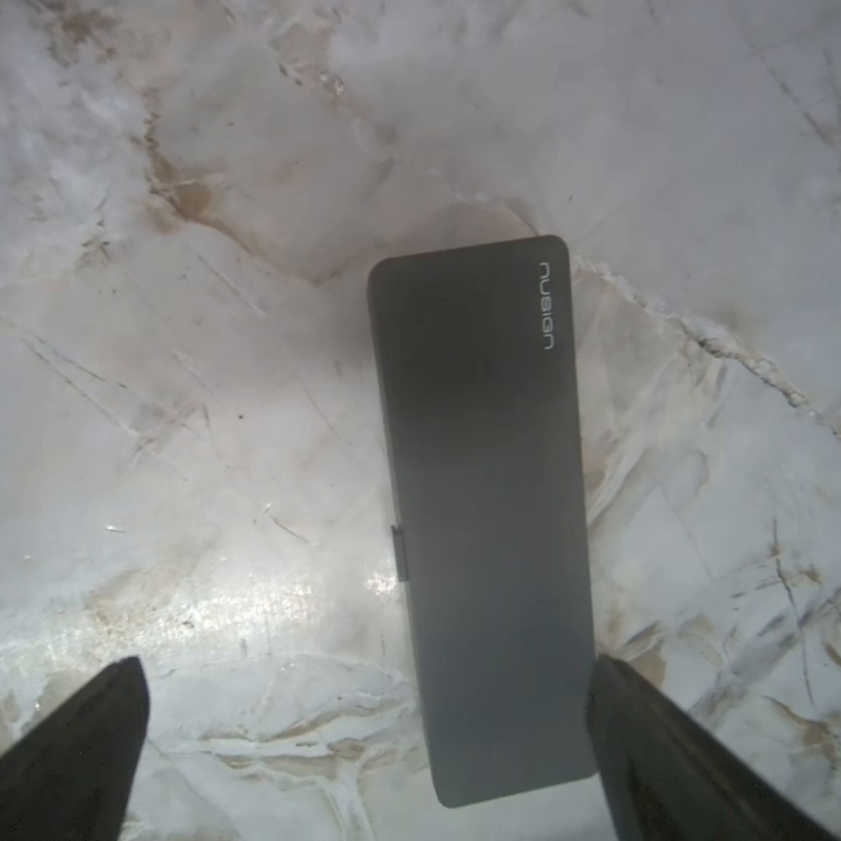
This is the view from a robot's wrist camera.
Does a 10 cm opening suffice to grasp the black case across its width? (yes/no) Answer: Yes
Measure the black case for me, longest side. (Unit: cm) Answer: 19.3
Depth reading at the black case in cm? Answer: 15.9
